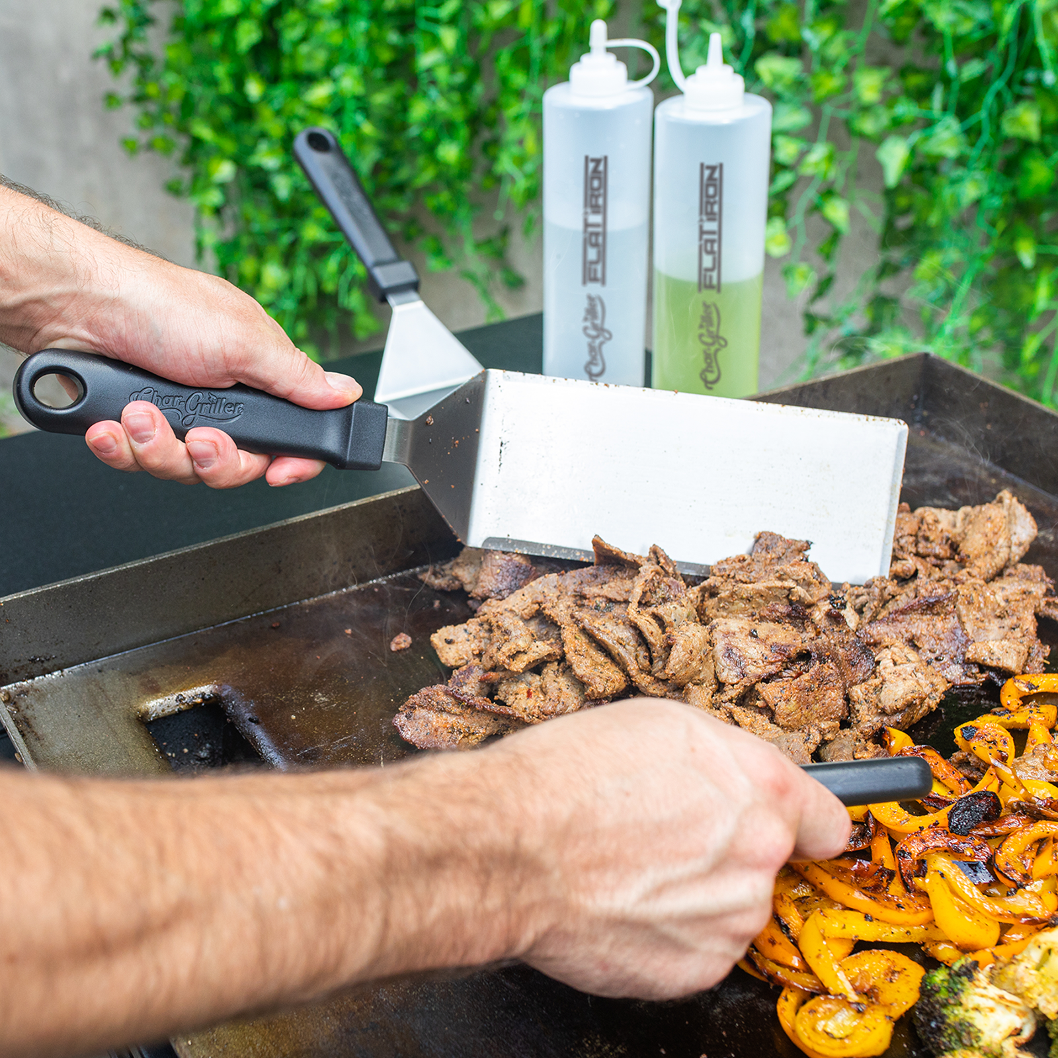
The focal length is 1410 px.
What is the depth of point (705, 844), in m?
0.476
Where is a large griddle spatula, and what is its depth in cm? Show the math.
Location: (561, 457)
Opposite edges: (15, 394), (897, 495)
Apparent span = √((897 - 15)² + (495 - 394)²) = 888 px
Actual span ≈ 43.6 cm
Depth = focal length · actual span / apparent span = 1410 · 43.6 / 888 = 69.2 cm
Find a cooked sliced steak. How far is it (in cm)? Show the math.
Location: (447, 722)
Opposite edges: (396, 715), (523, 726)
Apparent span = √((523 - 396)² + (726 - 715)²) = 127 px
Actual span ≈ 5.7 cm
Depth = focal length · actual span / apparent span = 1410 · 5.7 / 127 = 63.3 cm
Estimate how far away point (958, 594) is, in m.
0.677
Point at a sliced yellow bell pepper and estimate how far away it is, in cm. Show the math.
Location: (867, 902)
Opposite edges: (791, 865), (931, 920)
Apparent span = √((931 - 791)² + (920 - 865)²) = 150 px
Actual span ≈ 5.9 cm
Depth = focal length · actual span / apparent span = 1410 · 5.9 / 150 = 55.5 cm
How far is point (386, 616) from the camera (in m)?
0.712
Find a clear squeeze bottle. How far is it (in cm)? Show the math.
Location: (598, 216)
Opposite edges: (595, 381), (601, 22)
Apparent span = √((601 - 595)² + (381 - 22)²) = 359 px
Actual span ≈ 19.9 cm
Depth = focal length · actual span / apparent span = 1410 · 19.9 / 359 = 78.2 cm
